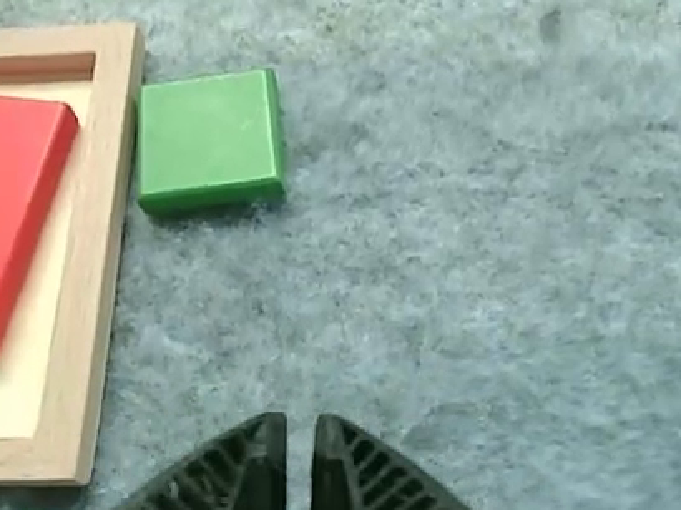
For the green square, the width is 3.5 cm.
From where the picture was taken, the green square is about 18.2 cm away.
